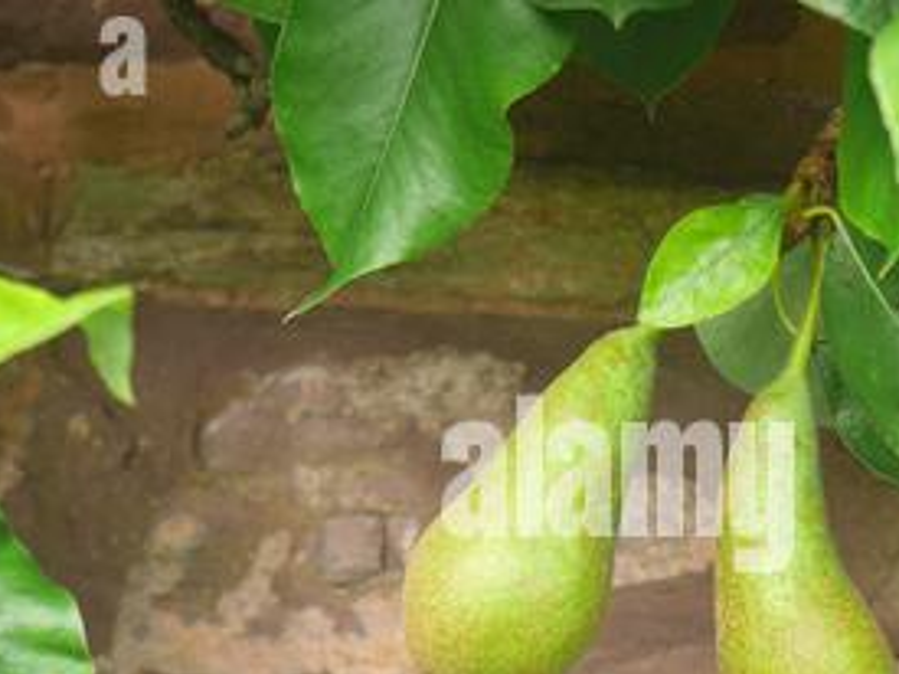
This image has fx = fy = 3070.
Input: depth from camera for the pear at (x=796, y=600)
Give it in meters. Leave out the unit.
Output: 0.758
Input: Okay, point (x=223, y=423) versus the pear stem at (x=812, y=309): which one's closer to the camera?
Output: pear stem at (x=812, y=309)
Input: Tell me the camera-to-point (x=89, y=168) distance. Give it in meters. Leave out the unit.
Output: 0.975
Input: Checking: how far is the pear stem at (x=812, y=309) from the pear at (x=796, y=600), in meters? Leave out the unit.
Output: 0.076
